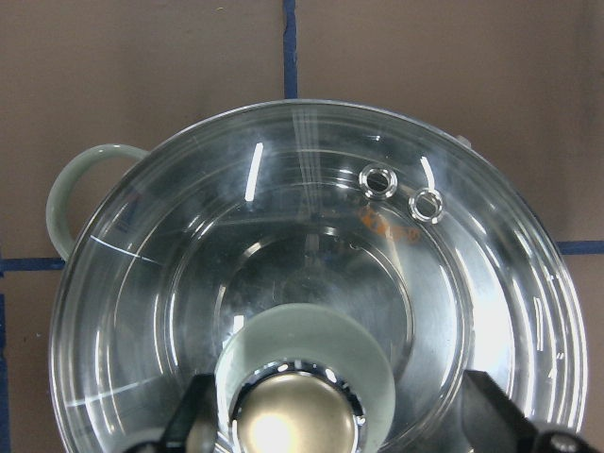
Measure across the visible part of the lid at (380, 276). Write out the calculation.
Real size: about 22.6 cm
Opposite edges: (63, 276), (567, 276)
Size in the image = 567 - 63 = 504 px
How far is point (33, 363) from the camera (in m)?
0.344
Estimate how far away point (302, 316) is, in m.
0.158
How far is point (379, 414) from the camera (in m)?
0.152
